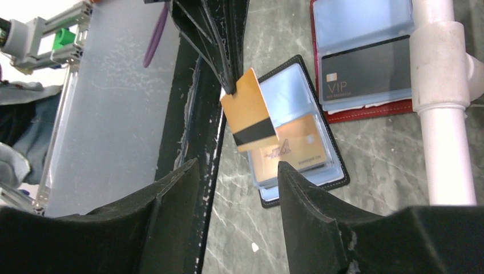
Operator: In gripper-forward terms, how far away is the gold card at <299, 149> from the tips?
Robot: 8.0 cm
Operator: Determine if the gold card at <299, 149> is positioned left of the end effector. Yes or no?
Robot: No
